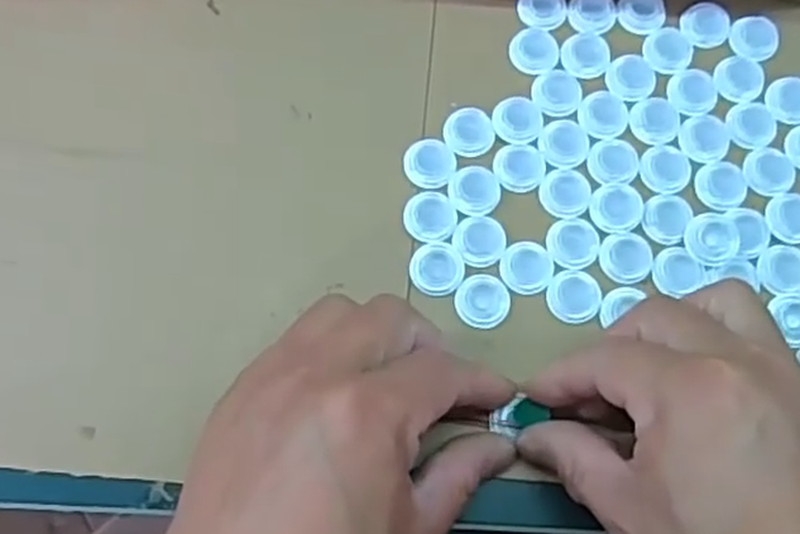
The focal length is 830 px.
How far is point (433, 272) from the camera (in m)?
0.35
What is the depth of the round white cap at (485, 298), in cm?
34.7
